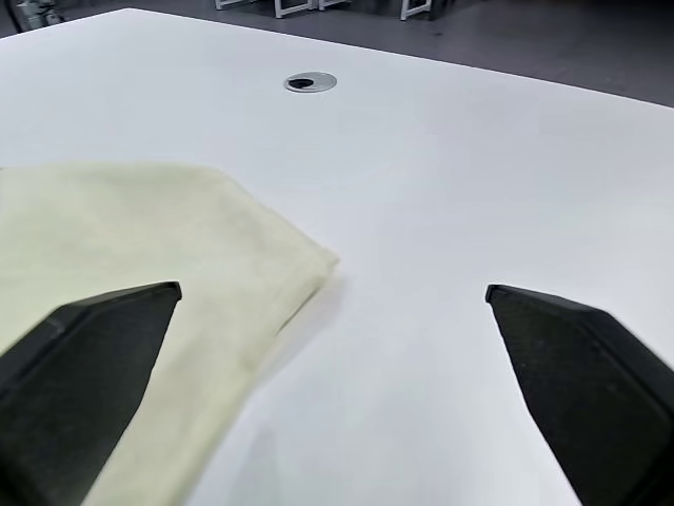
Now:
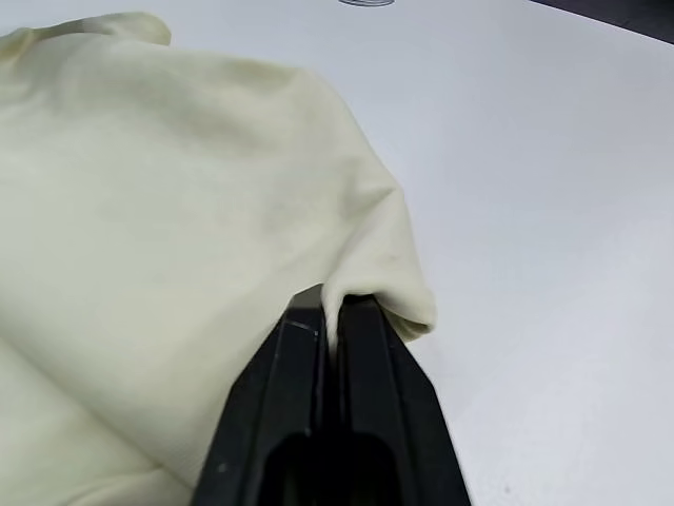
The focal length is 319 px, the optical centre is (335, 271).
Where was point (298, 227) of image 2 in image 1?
[234, 319]
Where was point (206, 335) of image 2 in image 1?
[150, 434]
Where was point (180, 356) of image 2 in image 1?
[128, 456]
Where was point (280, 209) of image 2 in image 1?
[220, 303]
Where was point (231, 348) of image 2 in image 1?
[170, 444]
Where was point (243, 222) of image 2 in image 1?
[188, 320]
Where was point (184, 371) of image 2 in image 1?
[132, 469]
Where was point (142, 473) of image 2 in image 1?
out of view
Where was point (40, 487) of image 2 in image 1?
out of view
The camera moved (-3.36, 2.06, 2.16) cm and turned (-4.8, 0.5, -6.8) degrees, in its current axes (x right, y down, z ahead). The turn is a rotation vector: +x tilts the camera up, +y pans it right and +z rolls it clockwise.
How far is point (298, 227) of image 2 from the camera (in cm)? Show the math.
Same point in image 1: (234, 319)
Lens distortion: small
Without the rotation = (234, 319) rotated by (4.8, -0.5, 6.8) degrees = (228, 280)
Disparity in x = 228 − 298 = -70 px
Pixels from centre = 228 − 335 = -107 px
Depth = (focal length × move right − pixels from centre × move ahead) / disparity = (319 × (-3.36) − (-107) × 2.16) / (-70) = (-1071.84 − (-231.12)) / (-70) = -840.72 / (-70) = 12.0 cm
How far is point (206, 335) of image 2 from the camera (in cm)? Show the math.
Same point in image 1: (150, 434)
Lens distortion: small
Without the rotation = (150, 434) rotated by (4.8, -0.5, 6.8) degrees = (137, 380)
Disparity in x = 137 − 206 = -69 px
Pixels from centre = 137 − 335 = -198 px
Depth = (focal length × move right − pixels from centre × move ahead) / disparity = (319 × (-3.36) − (-198) × 2.16) / (-69) = (-1071.84 − (-427.68)) / (-69) = -644.16 / (-69) = 9.3 cm
